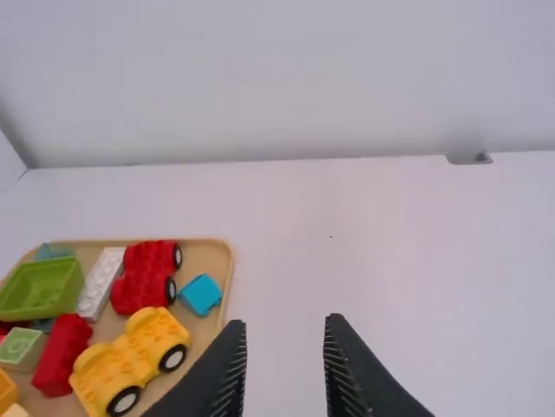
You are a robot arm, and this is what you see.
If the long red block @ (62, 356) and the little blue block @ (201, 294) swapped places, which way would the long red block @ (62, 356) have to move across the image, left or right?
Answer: right
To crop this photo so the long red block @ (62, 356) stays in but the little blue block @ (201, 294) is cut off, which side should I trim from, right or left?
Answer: right
